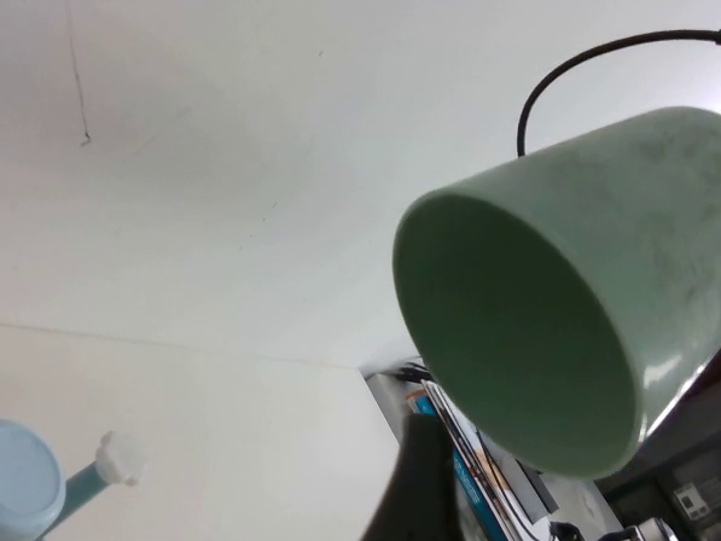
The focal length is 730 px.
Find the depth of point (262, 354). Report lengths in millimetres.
Depth: 852 millimetres.
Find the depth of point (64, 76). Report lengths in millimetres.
Depth: 433 millimetres.
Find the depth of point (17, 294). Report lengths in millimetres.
Depth: 579 millimetres.
